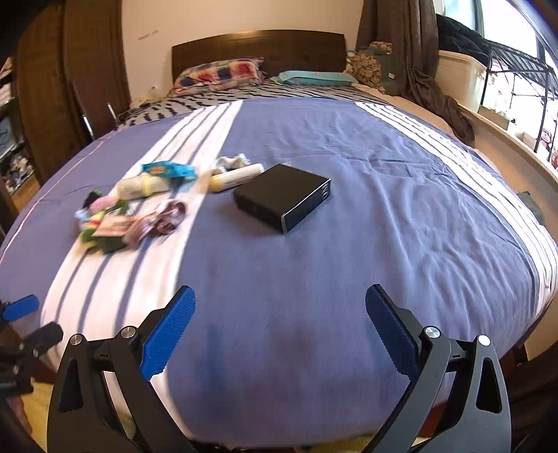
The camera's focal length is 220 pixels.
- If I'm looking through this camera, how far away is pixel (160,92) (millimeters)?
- Estimated at 1476 mm.
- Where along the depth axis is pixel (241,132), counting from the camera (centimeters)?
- 41.8 cm or so.
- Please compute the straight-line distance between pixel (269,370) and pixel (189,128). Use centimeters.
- Just about 58.7 cm.
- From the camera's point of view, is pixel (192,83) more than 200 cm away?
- Nope.
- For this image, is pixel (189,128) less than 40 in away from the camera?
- Yep.
